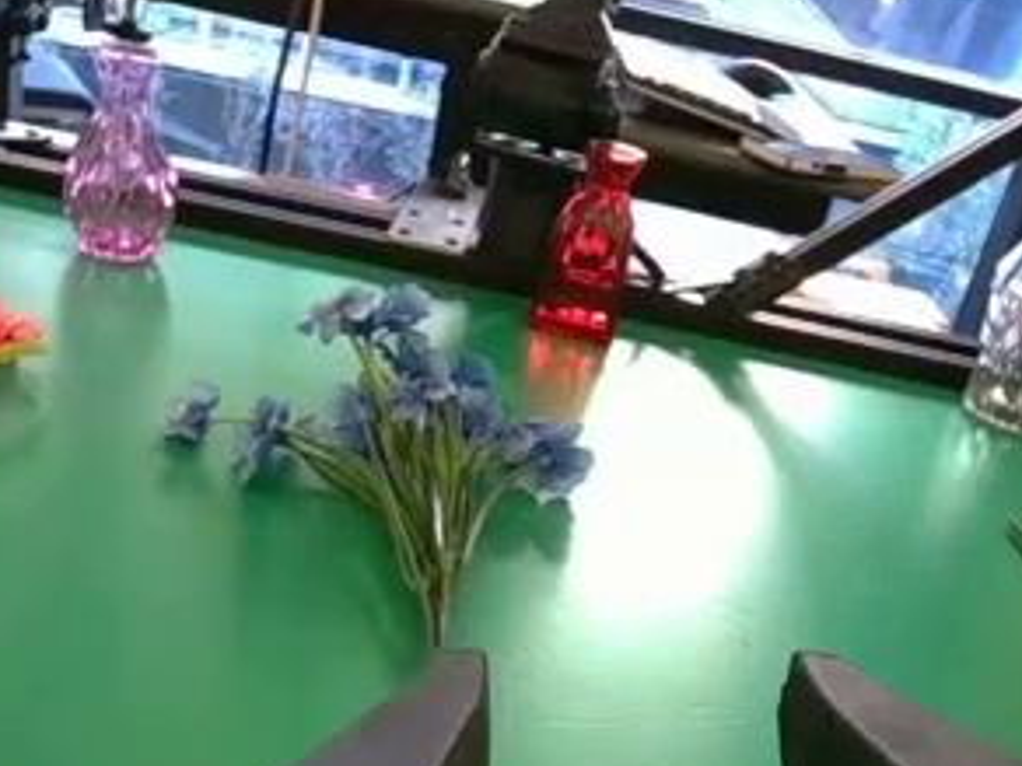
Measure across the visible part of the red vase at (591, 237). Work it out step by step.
Real size ≈ 11.2 cm
Edges: (570, 333), (612, 142)
Size in the image = √((612 - 570)² + (333 - 142)²) = 196 px
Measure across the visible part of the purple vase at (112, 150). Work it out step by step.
Real size ≈ 4.8 cm
Edges: (75, 150), (166, 150)
Size in the image = 166 - 75 = 91 px
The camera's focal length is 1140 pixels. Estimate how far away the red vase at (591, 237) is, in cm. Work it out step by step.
Depth = focal length × real size / size in the image = 1140 × 11.2 / 196 = 65.1 cm
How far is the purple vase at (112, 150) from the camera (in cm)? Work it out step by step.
Depth = focal length × real size / size in the image = 1140 × 4.8 / 91 = 60.1 cm
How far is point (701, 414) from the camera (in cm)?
61.1
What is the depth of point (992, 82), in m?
3.42
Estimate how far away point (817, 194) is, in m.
1.04
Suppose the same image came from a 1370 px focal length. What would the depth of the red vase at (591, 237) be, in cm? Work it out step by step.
Depth = focal length × real size / size in the image = 1370 × 11.2 / 196 = 78.3 cm
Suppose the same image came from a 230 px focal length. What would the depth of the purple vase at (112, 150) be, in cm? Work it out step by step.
Depth = focal length × real size / size in the image = 230 × 4.8 / 91 = 12.1 cm
